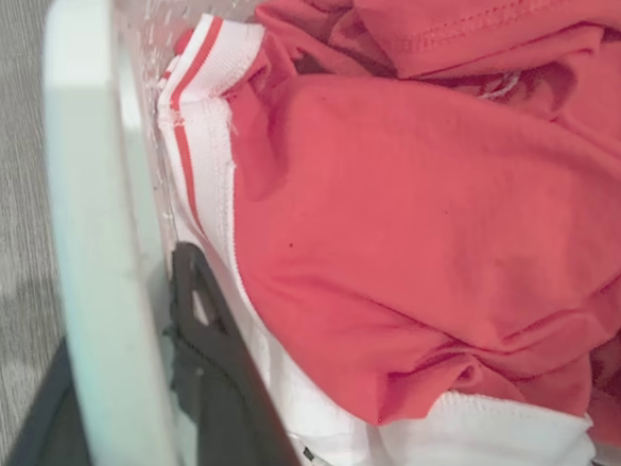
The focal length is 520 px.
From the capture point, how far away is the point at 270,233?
0.162 meters

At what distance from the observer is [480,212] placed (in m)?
0.182

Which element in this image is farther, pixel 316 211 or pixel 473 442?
pixel 473 442

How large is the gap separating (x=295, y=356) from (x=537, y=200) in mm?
90

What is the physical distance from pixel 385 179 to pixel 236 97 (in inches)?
2.16

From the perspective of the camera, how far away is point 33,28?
341 mm

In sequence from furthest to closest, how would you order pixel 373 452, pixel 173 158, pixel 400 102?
pixel 373 452 > pixel 400 102 > pixel 173 158

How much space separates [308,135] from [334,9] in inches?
2.02

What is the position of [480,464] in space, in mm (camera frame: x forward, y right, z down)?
(194, 53, 75)

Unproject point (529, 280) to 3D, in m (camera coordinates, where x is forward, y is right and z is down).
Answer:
(0.188, 0.067, 0.014)

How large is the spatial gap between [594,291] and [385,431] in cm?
8.0

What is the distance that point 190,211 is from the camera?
0.510 ft

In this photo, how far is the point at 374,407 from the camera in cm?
18.8

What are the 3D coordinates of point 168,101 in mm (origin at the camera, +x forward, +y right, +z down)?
(158, -44, -41)

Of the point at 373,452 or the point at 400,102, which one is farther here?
the point at 373,452

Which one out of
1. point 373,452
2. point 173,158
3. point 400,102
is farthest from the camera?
point 373,452

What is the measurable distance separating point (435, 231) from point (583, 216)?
4.6 centimetres

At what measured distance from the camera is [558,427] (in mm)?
198

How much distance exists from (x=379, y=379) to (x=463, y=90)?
3.92 inches

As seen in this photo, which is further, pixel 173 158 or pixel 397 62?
pixel 397 62

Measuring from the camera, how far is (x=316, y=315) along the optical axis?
175 millimetres

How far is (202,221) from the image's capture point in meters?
0.156

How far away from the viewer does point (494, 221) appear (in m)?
0.183
